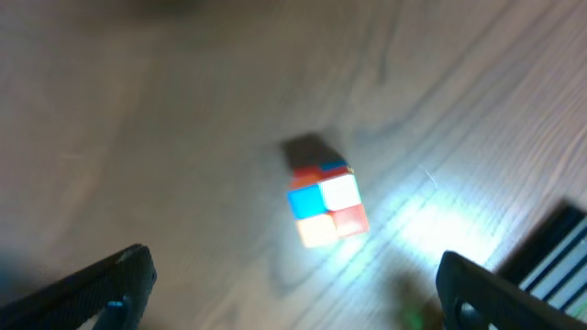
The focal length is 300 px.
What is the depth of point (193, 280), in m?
0.307
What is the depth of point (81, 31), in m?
0.252
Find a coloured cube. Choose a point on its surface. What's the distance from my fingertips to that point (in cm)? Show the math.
Where the fingertips would meet: at (290, 273), depth ≈ 9.5 cm
Coloured cube: at (323, 195), depth ≈ 22.6 cm
Forward = object depth - fingertip depth = 22.6 - 9.5 = 13.1 cm
Right of the fingertips ≈ 2.5 cm
Down from the fingertips ≈ -1.1 cm
Straight-line distance = √(forward² + right² + down²) = √(13.1² + 2.5² + (-1.1)²) = 13.4 cm
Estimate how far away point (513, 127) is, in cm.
25.9
